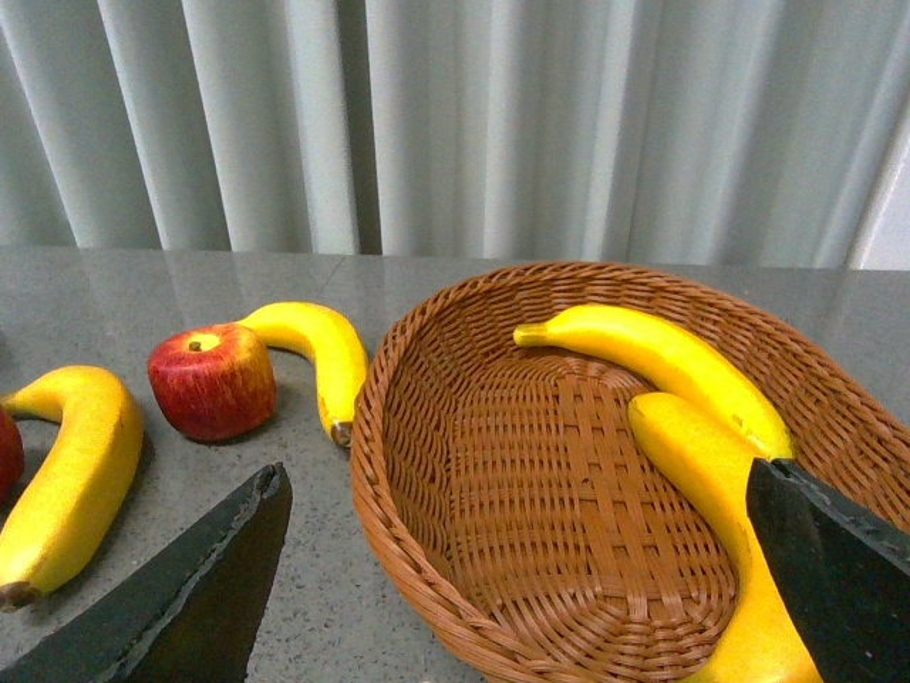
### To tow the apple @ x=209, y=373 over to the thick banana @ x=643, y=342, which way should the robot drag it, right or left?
right

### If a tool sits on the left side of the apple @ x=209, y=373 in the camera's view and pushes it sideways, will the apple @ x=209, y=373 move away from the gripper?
no

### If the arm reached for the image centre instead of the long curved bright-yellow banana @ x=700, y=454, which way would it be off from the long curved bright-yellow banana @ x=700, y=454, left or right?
left

